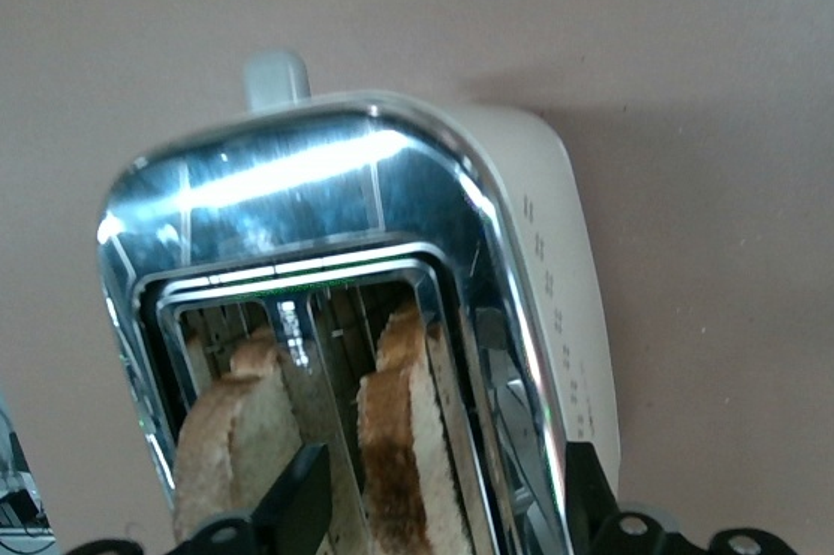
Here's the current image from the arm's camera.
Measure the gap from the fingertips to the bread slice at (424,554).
roughly 0.023 m

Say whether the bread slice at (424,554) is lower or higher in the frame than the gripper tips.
lower

